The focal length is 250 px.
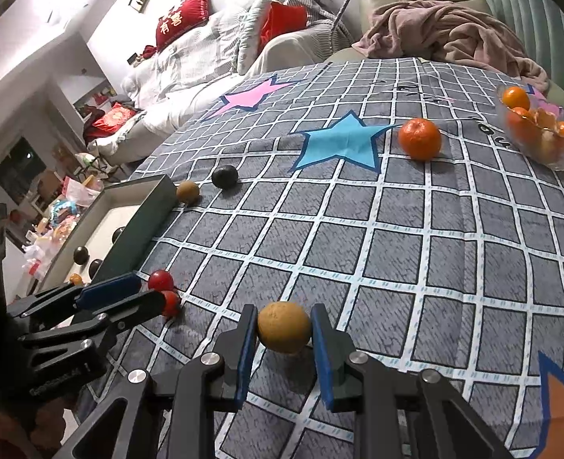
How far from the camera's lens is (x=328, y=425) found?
91mm

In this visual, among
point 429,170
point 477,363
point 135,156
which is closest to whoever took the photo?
point 477,363

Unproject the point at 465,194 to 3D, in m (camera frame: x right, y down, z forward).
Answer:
(0.139, -0.030, 0.148)

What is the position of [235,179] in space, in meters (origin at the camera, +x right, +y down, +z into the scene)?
(-0.047, -0.051, 0.243)

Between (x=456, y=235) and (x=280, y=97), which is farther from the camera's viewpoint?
(x=280, y=97)

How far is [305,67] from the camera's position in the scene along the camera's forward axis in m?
0.521

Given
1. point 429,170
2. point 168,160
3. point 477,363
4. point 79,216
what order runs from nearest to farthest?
point 477,363 < point 429,170 < point 168,160 < point 79,216

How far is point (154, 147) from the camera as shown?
1.709 meters

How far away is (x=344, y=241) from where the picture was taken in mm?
161

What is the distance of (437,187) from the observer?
16.1cm

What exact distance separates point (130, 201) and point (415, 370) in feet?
1.301

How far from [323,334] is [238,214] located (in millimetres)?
148

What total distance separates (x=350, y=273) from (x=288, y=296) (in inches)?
1.61

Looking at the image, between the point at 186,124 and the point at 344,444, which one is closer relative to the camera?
the point at 344,444

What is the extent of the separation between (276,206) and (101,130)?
2.843 metres

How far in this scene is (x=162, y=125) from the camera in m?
1.417

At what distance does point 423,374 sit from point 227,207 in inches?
8.19

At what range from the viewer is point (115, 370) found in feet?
0.487

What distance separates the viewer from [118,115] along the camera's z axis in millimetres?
2046

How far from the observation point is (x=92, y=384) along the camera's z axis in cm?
14.3

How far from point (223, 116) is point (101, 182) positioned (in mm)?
694

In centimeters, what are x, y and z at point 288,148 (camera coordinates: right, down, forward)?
(0.7, -8.8, 25.4)

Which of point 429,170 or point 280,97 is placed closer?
point 429,170
